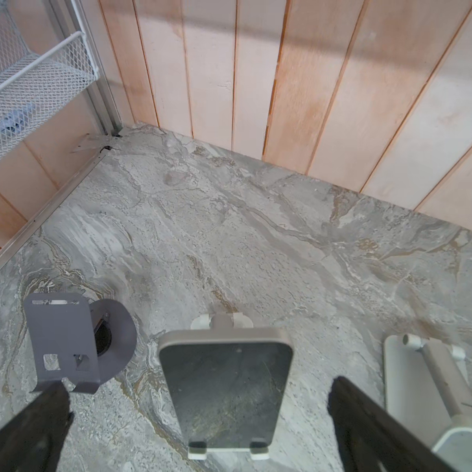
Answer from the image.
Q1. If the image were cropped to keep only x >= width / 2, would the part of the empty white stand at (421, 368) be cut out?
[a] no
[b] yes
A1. a

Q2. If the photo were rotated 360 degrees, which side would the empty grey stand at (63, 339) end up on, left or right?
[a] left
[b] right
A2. a

